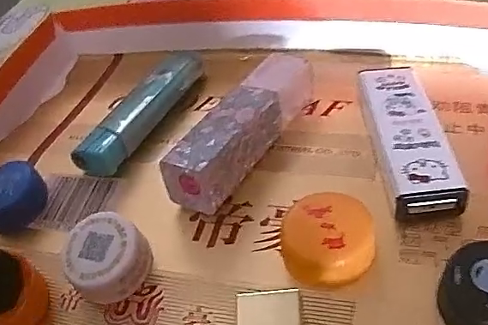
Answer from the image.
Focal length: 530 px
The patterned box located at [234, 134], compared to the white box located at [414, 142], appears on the left side in the image.
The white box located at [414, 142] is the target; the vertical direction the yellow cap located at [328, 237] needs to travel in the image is up.
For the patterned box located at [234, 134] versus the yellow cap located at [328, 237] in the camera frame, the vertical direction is up.
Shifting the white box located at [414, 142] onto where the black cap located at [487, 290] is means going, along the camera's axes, 1.2 centimetres to the right, 4.7 centimetres down and 4.1 centimetres back.
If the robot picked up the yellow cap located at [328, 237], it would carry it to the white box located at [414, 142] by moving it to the right in the frame.
